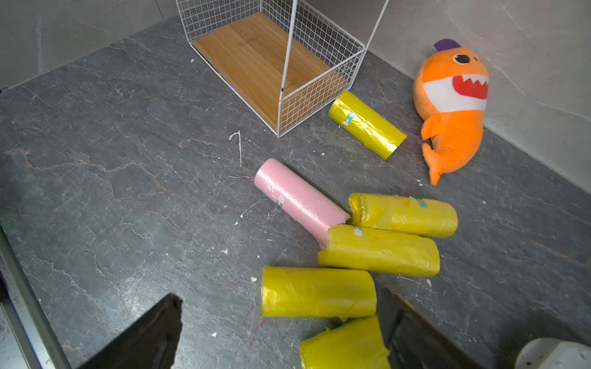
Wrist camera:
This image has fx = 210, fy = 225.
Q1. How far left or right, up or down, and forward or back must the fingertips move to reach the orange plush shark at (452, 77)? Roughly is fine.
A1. right: 0.27 m, up: 0.08 m, forward: 0.31 m

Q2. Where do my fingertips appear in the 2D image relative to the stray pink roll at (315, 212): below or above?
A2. below

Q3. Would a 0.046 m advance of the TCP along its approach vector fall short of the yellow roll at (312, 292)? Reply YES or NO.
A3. YES

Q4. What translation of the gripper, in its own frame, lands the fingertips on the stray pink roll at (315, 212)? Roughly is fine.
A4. right: 0.04 m, down: 0.07 m, forward: 0.17 m

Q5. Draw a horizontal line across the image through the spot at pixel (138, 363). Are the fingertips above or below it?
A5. above

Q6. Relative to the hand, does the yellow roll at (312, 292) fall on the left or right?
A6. right

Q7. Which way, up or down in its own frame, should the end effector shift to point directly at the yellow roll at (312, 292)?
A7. down

